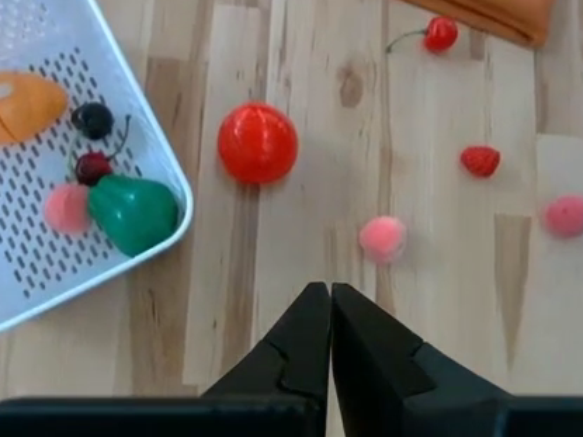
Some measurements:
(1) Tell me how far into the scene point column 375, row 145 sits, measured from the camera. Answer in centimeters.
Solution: around 34.8 cm
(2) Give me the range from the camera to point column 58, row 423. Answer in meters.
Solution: around 0.034 m
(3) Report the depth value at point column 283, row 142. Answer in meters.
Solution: around 0.300 m
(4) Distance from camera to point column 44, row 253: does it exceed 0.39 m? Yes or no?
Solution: no
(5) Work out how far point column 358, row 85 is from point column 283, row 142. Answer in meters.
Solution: around 0.096 m
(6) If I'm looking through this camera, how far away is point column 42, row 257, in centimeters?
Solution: around 30.1 cm
